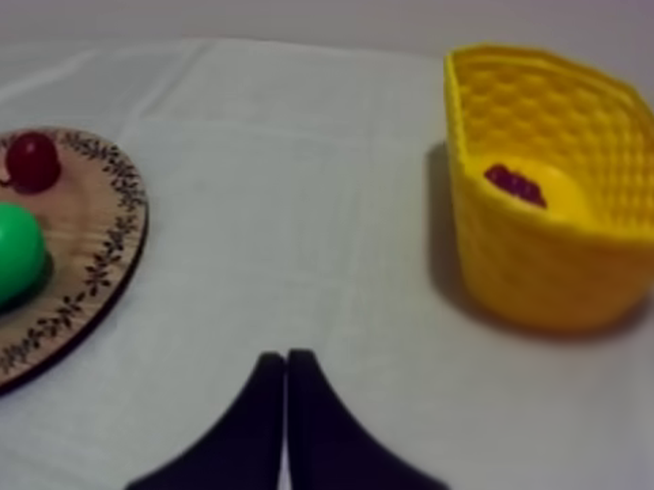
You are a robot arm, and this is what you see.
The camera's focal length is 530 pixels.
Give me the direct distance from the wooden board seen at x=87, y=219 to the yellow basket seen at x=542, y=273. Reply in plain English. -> My estimate is 12.4 inches.
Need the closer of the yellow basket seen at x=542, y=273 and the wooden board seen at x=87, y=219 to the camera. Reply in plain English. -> The closer one is the yellow basket.
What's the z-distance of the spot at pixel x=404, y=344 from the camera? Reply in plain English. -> Roughly 12.5 inches.
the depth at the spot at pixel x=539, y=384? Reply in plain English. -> Roughly 11.8 inches from the viewpoint.
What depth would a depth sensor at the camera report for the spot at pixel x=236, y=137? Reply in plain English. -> Estimated at 18.1 inches.
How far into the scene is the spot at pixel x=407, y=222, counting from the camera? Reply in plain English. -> 15.6 inches or so.
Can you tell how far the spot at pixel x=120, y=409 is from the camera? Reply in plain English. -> That's 10.6 inches.
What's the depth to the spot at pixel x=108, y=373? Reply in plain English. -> Roughly 11.2 inches from the viewpoint.
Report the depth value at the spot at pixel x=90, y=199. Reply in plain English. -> 15.1 inches or so.
